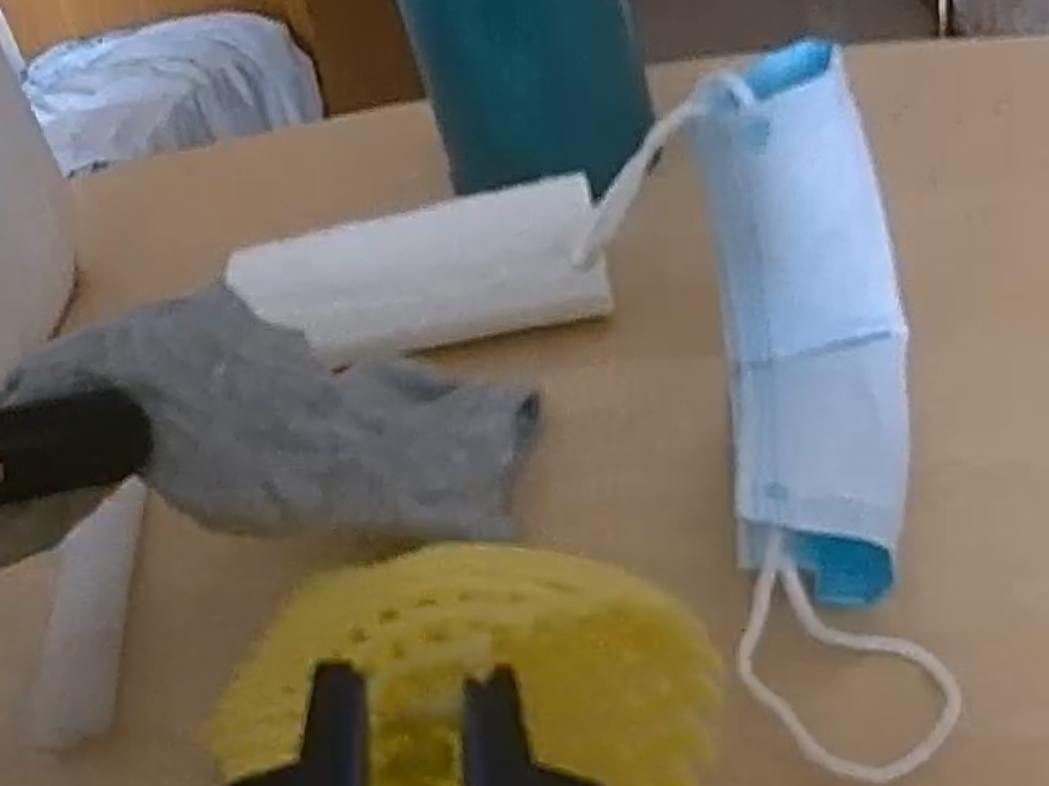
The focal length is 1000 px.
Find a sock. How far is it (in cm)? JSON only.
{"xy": [280, 410], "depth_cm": 21.7}
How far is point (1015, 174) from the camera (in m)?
0.298
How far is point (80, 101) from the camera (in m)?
1.498
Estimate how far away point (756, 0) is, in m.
2.445
